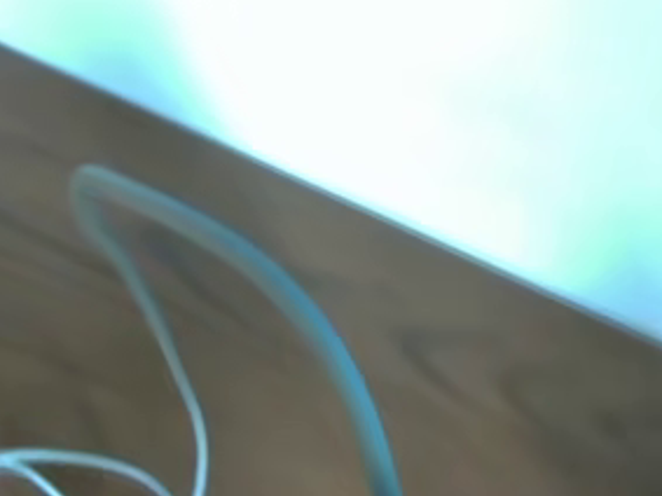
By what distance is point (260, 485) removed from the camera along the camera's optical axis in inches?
18.67

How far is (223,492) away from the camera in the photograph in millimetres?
464

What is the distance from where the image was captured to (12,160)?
0.514 meters

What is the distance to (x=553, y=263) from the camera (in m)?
0.638

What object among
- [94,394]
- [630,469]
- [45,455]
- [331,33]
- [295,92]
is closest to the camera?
[45,455]

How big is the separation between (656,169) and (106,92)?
15.61 inches

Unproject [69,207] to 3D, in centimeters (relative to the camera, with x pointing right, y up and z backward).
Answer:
(-16.8, 2.5, -51.4)

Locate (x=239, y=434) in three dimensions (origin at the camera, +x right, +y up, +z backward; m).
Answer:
(-0.057, -0.119, -0.486)

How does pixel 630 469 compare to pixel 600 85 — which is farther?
pixel 630 469

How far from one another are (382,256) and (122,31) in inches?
9.48

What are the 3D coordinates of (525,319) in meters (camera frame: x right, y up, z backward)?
(0.165, -0.060, -0.630)

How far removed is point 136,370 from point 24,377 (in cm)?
6.3

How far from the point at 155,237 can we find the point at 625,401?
0.413 m

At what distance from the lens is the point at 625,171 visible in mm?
539

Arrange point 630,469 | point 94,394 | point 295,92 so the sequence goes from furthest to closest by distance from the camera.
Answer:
point 630,469
point 295,92
point 94,394

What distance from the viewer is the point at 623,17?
442 mm

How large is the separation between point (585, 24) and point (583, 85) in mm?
47

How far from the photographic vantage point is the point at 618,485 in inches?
23.12

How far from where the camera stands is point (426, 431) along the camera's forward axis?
541 millimetres

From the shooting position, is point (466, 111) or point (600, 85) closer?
point (600, 85)

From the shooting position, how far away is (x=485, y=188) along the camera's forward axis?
0.581 meters

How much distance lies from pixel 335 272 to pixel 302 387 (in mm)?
97

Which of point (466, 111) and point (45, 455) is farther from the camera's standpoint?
point (466, 111)
